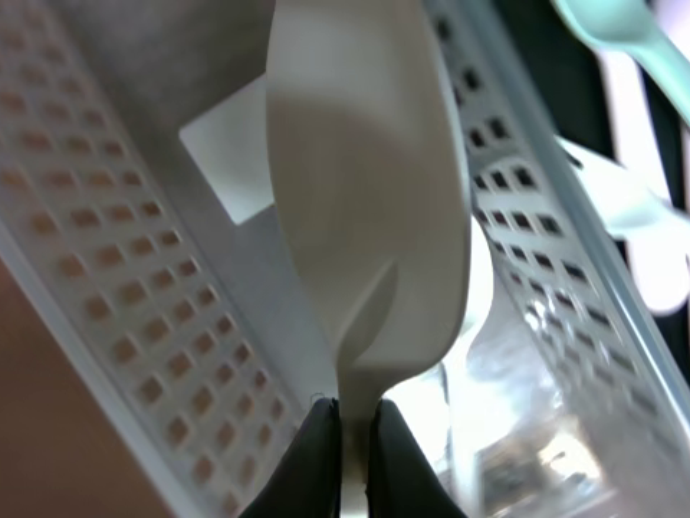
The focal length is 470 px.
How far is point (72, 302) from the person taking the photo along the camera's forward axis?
11.9 cm

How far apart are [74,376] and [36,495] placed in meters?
0.064

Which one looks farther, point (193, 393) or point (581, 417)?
point (581, 417)

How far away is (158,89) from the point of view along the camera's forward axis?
191mm

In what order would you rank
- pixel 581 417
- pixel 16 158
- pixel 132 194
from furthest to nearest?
pixel 581 417 → pixel 132 194 → pixel 16 158

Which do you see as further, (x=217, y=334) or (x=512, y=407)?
(x=512, y=407)

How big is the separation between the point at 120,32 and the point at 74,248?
0.353 feet

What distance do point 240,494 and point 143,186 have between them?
0.390ft

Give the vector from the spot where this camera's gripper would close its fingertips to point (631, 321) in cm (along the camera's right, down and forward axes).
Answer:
(6.6, -2.0, 1.0)

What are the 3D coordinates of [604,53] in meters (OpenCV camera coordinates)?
(0.096, -0.076, 0.171)

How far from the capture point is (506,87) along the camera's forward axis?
99 millimetres

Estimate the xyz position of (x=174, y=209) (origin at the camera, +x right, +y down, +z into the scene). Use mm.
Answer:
(-72, -21, 198)

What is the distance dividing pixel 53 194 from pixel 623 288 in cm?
15.0

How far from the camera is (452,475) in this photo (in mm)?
208

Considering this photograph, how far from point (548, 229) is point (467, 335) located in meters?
0.090

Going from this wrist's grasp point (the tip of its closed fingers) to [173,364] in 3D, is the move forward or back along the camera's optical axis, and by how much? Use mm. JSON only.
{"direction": "forward", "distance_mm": 48}

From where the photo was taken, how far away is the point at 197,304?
0.176m

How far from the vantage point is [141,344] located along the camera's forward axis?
0.135m

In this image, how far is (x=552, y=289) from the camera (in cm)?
14.4

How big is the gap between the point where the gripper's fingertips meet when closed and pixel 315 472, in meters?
0.032

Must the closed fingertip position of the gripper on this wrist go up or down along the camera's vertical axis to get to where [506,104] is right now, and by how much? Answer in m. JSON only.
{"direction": "up", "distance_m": 0.067}

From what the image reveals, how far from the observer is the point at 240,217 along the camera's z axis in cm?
19.6

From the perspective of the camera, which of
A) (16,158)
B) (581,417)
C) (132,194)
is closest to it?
(16,158)

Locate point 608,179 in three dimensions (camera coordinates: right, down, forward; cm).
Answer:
(10.0, -3.0, 17.6)

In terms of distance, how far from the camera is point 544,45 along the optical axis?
17.5cm

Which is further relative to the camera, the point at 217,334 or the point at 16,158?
the point at 217,334

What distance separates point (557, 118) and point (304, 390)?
0.500ft
